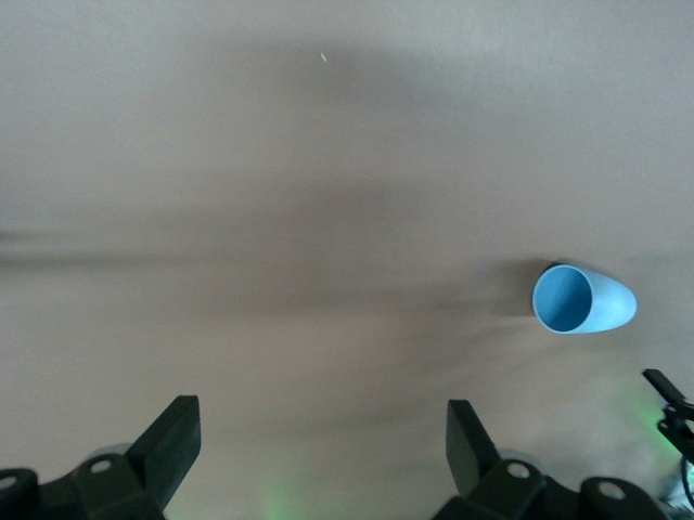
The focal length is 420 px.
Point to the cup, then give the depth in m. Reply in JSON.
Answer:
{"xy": [580, 299], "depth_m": 0.497}

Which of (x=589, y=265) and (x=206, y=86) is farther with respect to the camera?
(x=589, y=265)

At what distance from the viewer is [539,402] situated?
2.065 ft

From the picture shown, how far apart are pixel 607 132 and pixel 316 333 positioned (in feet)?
1.223

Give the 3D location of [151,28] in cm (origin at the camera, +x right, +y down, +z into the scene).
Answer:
(-13.9, -16.4, 29.0)

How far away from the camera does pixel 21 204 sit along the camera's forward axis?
0.319 metres

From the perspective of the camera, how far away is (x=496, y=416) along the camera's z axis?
61.6 cm

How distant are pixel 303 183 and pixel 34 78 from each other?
20.3cm

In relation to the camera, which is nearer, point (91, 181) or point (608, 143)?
point (91, 181)

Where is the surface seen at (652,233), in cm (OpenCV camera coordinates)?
(38.0, -3.9, 52.4)

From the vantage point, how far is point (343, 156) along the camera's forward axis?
1.215 feet

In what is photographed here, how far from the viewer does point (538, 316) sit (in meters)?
0.493

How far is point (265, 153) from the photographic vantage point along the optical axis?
1.151 feet

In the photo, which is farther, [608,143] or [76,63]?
[608,143]

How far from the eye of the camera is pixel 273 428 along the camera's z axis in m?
0.504

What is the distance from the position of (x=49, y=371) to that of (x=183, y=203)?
8.32 inches

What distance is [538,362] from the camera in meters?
0.582

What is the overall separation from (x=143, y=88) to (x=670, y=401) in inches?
25.45
